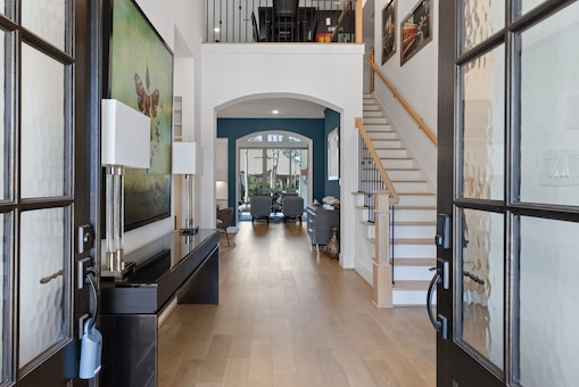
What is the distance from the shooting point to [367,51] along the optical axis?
36.6 ft

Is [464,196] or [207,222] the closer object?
[464,196]

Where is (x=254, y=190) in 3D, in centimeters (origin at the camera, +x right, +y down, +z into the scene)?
(-135, -10, 1554)

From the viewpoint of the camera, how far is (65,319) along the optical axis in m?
1.25

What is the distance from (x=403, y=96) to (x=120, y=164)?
610 cm

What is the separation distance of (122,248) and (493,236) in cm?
166

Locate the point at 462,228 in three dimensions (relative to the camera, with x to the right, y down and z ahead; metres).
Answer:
(0.55, 0.11, 1.35)

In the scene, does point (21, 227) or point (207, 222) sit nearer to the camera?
point (21, 227)

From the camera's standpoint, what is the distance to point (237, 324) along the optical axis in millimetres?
3657

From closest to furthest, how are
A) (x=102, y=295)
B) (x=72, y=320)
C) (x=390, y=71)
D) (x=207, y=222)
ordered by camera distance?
(x=72, y=320) < (x=102, y=295) < (x=207, y=222) < (x=390, y=71)

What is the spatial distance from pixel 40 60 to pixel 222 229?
312 inches

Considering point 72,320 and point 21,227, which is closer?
point 21,227

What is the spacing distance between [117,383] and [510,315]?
159 centimetres

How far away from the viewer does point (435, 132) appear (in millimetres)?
5844

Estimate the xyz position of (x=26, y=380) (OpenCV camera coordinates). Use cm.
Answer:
(-68, 49, 103)

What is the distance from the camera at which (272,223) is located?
12.9 meters

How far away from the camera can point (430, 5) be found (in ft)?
18.8

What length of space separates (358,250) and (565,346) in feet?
16.5

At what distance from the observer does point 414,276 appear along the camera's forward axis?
185 inches

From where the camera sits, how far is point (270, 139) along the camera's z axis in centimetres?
1471

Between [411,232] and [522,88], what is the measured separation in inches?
165

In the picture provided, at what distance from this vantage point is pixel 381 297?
429 cm

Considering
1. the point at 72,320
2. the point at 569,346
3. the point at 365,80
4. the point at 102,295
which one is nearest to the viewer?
the point at 569,346
